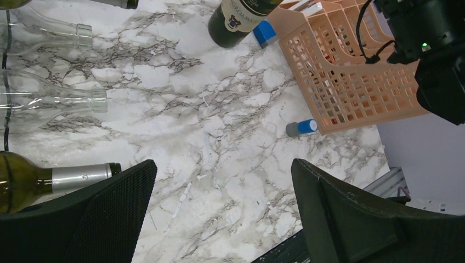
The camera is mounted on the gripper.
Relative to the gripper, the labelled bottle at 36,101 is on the left.
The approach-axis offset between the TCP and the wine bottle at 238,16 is 317 mm.
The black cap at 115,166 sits 194 mm from the gripper's fingertips.
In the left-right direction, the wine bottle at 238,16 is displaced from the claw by 16 mm to the right.
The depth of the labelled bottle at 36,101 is 301 mm.
